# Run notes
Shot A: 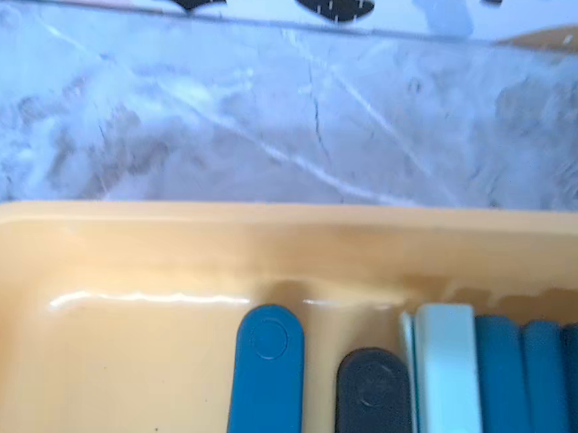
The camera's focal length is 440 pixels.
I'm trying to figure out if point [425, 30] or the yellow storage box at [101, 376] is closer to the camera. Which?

yellow storage box at [101, 376]

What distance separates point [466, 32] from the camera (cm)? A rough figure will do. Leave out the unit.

30

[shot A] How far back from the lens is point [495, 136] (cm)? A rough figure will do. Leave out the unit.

26

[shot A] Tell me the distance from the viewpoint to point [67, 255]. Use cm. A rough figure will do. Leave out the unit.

19

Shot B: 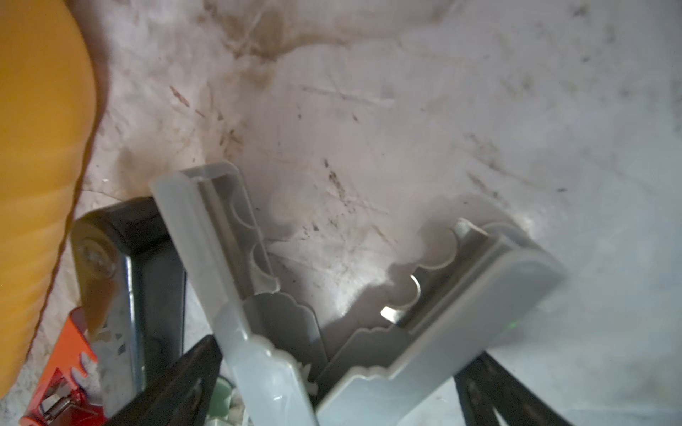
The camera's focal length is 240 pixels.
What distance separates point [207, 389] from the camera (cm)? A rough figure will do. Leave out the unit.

9

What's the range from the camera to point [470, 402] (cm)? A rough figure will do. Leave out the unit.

8

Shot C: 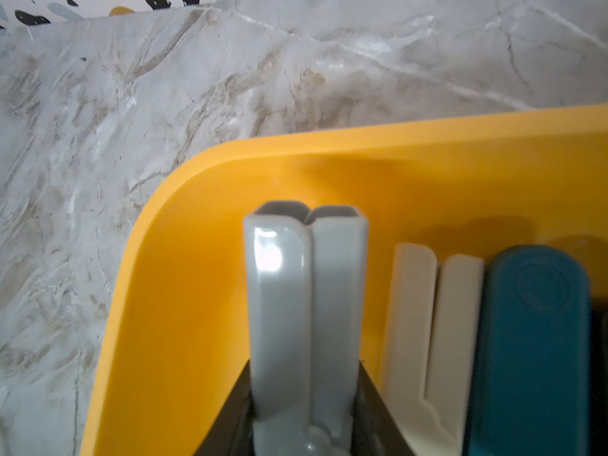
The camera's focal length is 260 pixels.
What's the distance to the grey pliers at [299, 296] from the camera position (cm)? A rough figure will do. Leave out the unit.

6

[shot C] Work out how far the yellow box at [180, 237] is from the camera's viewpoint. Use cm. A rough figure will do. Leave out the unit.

11

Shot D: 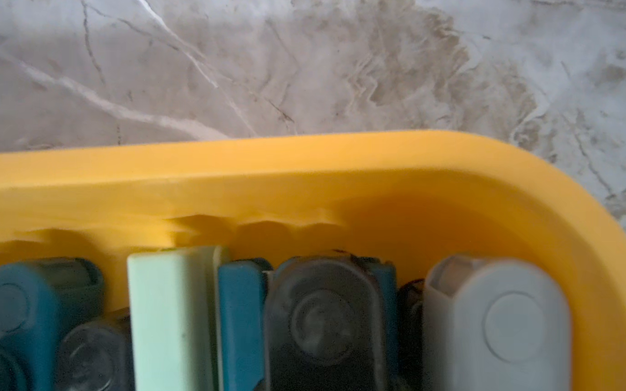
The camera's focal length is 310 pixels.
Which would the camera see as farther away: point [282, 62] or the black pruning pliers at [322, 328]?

point [282, 62]

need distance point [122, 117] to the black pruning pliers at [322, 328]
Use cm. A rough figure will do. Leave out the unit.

14

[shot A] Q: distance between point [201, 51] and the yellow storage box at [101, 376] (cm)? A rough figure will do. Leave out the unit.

19

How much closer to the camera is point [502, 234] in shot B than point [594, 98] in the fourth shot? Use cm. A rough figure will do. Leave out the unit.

6

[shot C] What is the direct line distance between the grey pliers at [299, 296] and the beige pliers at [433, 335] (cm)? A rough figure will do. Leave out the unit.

7

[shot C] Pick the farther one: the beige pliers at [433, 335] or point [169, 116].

point [169, 116]

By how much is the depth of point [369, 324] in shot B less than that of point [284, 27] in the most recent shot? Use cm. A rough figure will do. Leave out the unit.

5

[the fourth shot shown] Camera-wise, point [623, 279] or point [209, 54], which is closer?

point [623, 279]

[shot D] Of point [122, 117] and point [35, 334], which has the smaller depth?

point [35, 334]

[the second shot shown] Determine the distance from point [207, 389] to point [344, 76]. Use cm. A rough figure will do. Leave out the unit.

11

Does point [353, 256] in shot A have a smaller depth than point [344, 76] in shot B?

no

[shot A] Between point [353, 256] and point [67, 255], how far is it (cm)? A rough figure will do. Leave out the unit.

13

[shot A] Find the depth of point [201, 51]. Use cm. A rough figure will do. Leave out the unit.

28

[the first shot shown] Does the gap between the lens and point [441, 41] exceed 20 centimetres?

yes

